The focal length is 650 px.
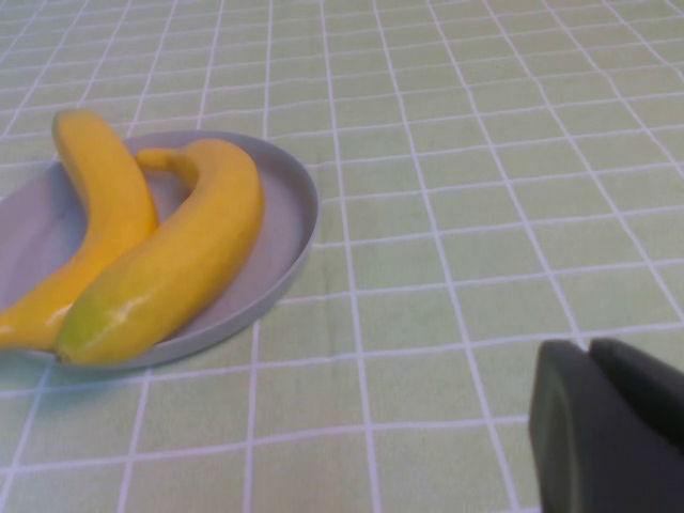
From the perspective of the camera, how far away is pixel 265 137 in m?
0.46

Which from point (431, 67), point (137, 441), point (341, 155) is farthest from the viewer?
point (431, 67)

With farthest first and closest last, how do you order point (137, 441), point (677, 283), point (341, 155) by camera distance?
point (341, 155) > point (677, 283) > point (137, 441)

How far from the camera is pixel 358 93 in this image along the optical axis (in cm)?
49.3

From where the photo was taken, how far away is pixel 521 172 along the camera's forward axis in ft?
1.32

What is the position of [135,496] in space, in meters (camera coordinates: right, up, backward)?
(-0.081, -0.089, -0.259)

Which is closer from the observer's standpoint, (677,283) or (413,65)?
(677,283)

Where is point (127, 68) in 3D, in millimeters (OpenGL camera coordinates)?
(-180, 171, -555)

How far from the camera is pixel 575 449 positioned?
8.3 cm

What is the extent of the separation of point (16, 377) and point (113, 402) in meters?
0.05

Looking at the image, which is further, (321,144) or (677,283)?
(321,144)

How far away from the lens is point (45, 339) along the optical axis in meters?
0.29

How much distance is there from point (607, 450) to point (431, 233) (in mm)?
290

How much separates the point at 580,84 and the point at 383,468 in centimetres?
34.3

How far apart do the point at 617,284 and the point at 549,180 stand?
3.67 inches

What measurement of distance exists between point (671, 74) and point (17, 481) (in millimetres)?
487

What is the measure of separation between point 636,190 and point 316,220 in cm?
18.7

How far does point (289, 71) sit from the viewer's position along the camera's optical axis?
1.740ft

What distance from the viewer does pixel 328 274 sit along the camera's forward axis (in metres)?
0.35

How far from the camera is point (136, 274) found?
0.28 meters

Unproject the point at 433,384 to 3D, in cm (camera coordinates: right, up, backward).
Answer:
(4.2, -5.1, -28.8)

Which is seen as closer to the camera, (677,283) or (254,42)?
(677,283)

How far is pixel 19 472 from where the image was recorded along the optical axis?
0.27 meters
